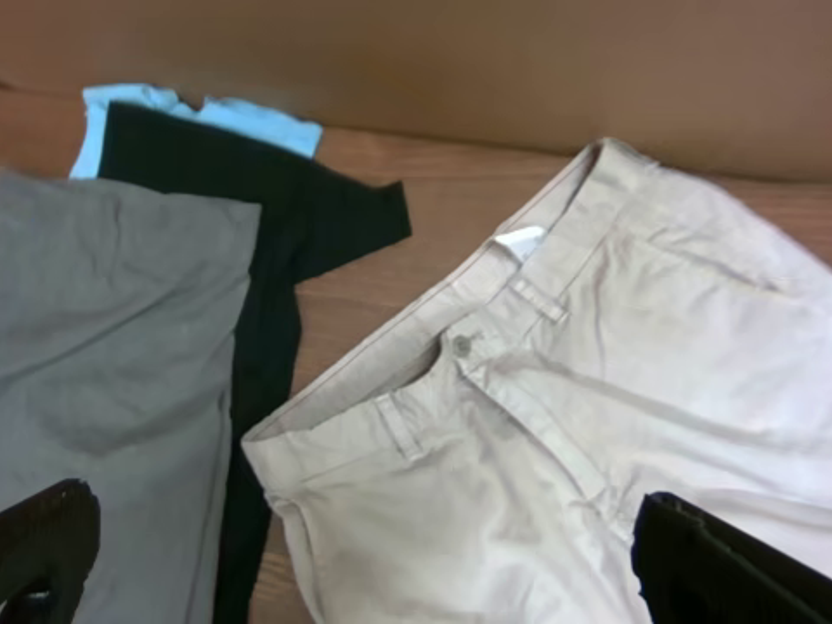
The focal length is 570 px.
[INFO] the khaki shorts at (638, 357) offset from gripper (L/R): Right by 22.1 centimeters
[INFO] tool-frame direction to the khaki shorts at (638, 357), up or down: Down
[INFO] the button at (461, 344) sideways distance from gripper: Right by 7.7 centimeters
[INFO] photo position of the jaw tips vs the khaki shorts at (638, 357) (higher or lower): Lower
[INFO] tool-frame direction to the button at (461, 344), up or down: Down
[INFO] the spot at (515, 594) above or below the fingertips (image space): Below
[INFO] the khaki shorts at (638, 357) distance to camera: 46.3 centimeters
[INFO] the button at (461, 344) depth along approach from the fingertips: 34.4 centimeters
